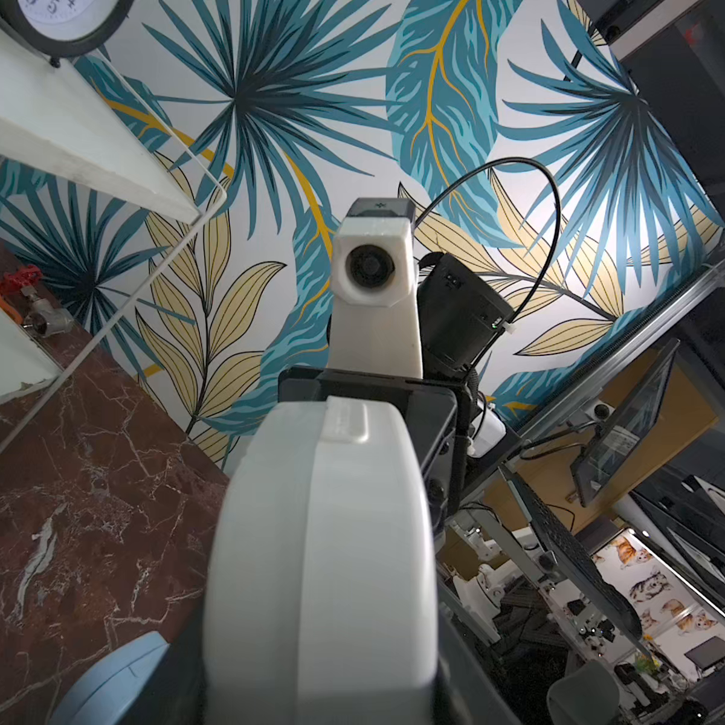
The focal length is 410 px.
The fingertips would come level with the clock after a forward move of 218 millimetres.
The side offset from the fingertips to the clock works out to 137 millimetres left.
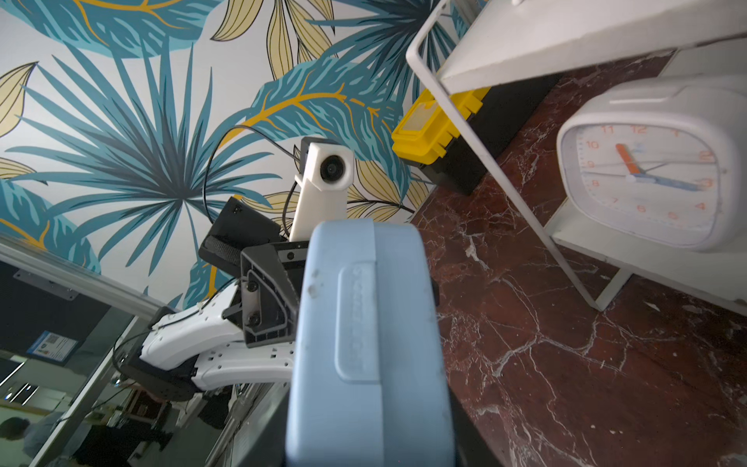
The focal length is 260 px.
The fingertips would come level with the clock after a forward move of 96 millimetres.
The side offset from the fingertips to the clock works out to 165 millimetres right.
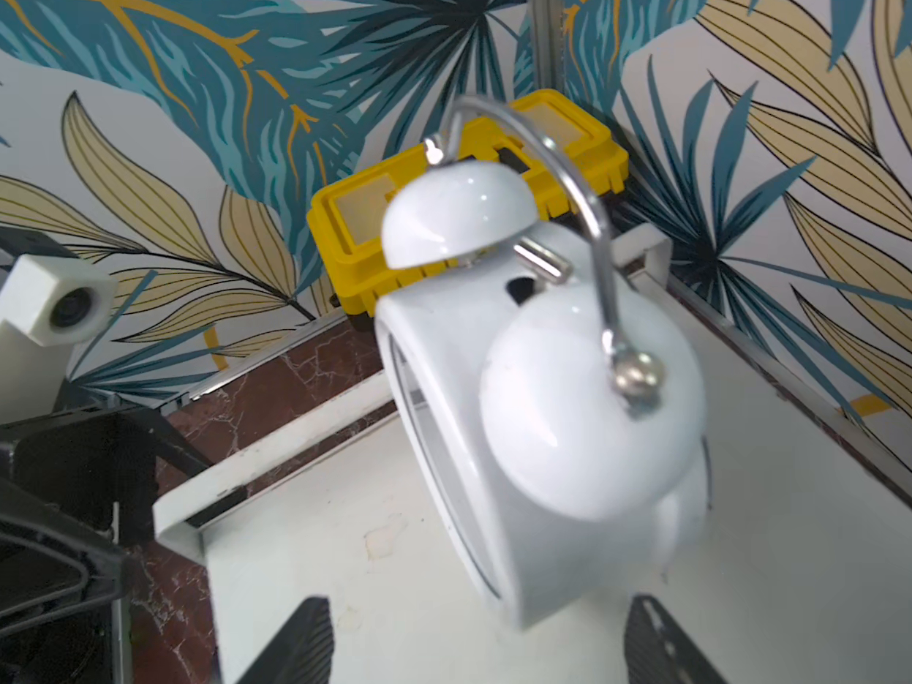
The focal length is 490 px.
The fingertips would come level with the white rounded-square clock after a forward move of 17 millimetres.
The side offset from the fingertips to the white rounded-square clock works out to 1 millimetre right.
